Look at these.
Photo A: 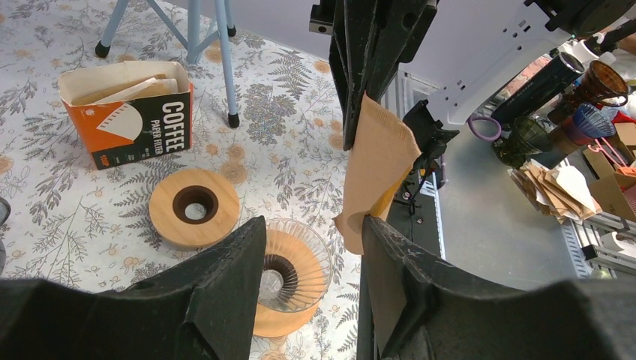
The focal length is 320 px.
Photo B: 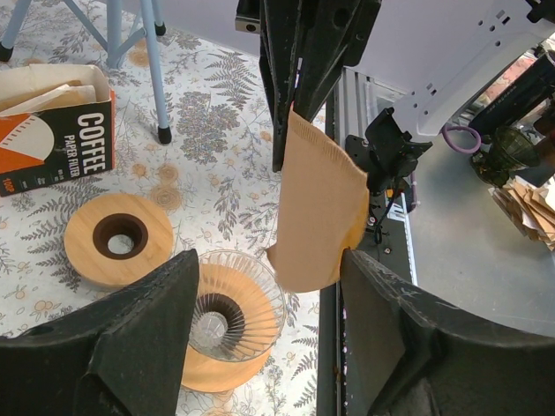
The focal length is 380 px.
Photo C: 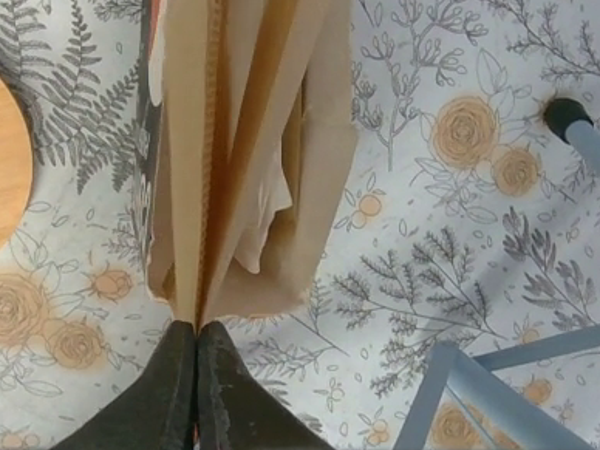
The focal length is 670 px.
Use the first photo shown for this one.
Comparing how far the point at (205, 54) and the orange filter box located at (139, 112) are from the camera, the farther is the point at (205, 54).
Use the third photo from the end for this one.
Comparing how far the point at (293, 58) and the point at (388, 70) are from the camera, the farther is the point at (293, 58).
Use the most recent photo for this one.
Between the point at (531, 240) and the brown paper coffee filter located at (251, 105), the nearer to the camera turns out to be the brown paper coffee filter located at (251, 105).
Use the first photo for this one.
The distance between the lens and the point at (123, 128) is 41.7 cm.
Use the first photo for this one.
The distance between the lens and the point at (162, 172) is 48.7 cm.
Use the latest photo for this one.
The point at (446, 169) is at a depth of 38.9 cm.
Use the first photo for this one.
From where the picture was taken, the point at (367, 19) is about 17.3 cm away.
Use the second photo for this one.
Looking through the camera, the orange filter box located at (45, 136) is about 40.5 cm away.
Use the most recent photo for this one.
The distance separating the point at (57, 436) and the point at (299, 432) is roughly 31.7 cm.
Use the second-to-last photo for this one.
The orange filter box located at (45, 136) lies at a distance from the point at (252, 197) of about 27.6 cm.
